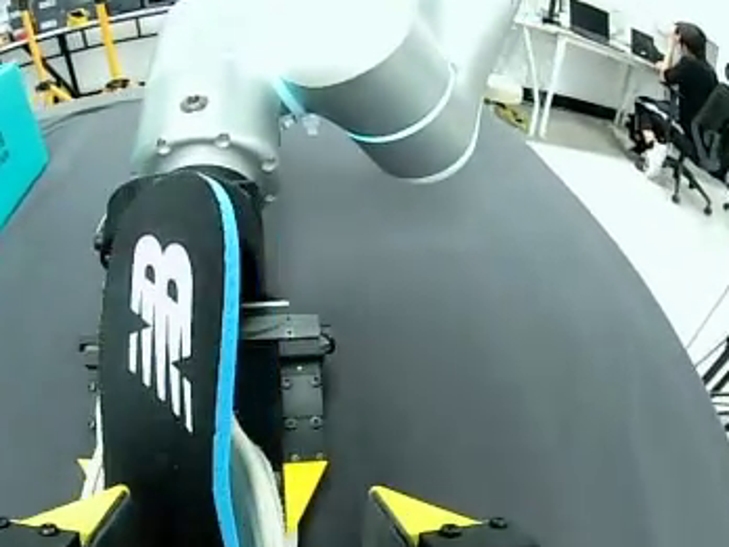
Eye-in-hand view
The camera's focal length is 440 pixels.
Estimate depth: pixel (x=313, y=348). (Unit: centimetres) About 20.9 centimetres.
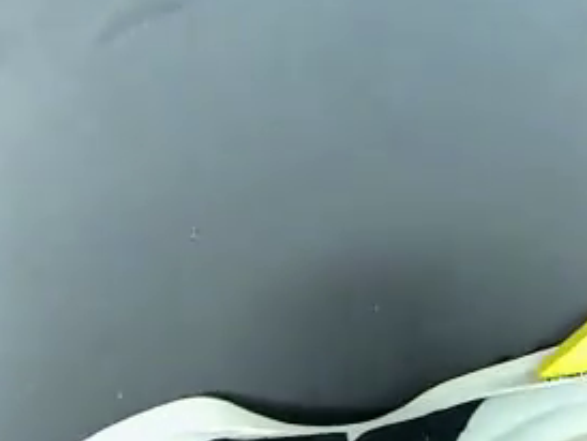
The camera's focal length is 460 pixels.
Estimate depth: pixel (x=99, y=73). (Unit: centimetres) About 19.8 centimetres.
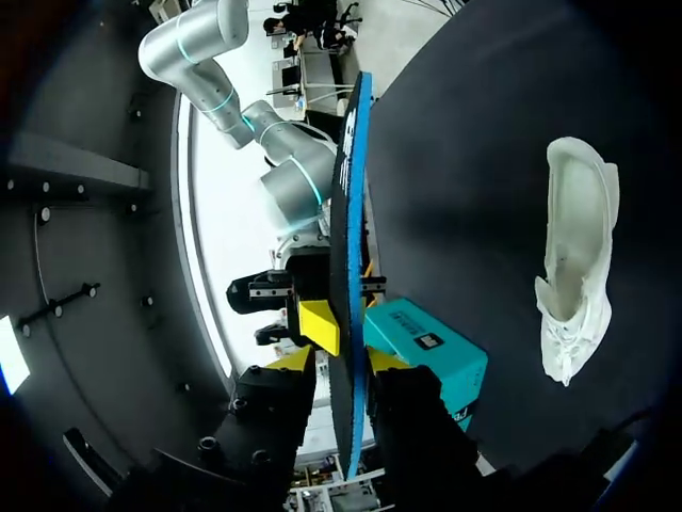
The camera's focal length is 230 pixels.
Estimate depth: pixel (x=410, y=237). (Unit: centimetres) About 62.4 centimetres.
